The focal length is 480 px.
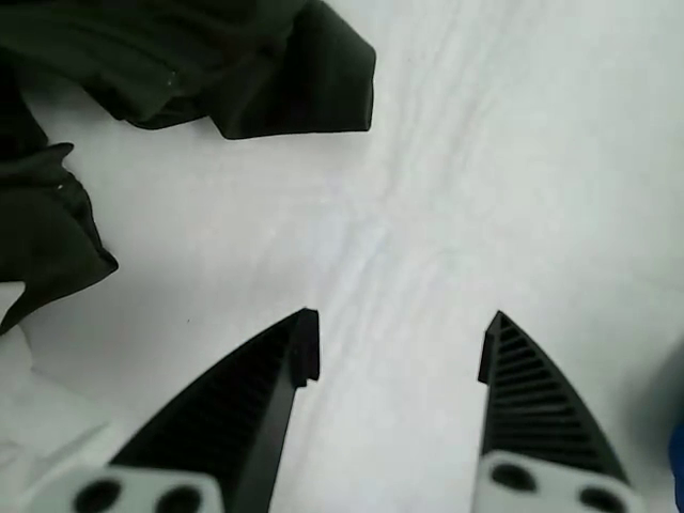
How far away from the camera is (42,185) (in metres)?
0.151

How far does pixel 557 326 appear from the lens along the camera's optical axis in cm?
19.7

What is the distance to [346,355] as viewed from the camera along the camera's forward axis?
0.663 feet

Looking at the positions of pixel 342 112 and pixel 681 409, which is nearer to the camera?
pixel 342 112

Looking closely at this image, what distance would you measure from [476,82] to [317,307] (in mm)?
100

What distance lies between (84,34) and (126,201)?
0.074 meters

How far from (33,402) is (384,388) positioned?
146 mm

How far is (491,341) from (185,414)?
0.230 ft

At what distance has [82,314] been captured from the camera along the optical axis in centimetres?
19.4

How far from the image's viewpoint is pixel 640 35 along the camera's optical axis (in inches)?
6.13

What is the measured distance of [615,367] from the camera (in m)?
0.204

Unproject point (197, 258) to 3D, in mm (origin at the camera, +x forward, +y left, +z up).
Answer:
(185, 56, 0)

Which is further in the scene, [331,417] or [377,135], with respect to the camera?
[331,417]

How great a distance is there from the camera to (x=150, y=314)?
0.638ft

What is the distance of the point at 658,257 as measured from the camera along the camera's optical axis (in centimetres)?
18.5

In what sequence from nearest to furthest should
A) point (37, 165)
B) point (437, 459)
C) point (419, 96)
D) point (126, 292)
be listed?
point (37, 165) < point (419, 96) < point (126, 292) < point (437, 459)

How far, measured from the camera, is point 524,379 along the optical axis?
0.328 feet

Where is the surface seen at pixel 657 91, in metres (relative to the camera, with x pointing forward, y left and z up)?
(0.162, -0.106, 0.056)

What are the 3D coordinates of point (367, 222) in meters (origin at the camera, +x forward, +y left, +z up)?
(0.180, -0.009, 0.013)

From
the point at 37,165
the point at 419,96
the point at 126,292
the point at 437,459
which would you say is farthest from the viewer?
the point at 437,459

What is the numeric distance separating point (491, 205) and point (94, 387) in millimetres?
180

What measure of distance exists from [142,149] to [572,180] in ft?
0.501
